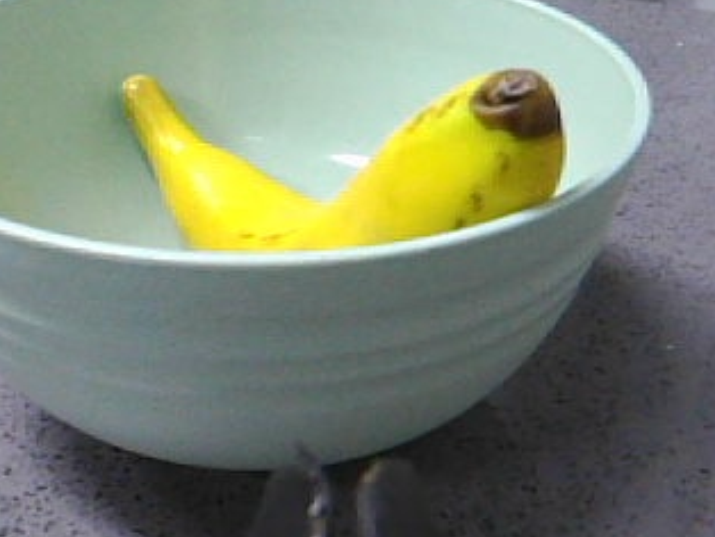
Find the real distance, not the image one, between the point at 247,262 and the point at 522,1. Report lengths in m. 0.17 m
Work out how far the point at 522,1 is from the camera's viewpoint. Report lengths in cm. 33 cm
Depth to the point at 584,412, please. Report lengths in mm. 319 mm
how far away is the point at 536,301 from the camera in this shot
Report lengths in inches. 10 in
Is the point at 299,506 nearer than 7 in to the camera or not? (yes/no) Yes
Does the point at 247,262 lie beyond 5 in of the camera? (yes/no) Yes
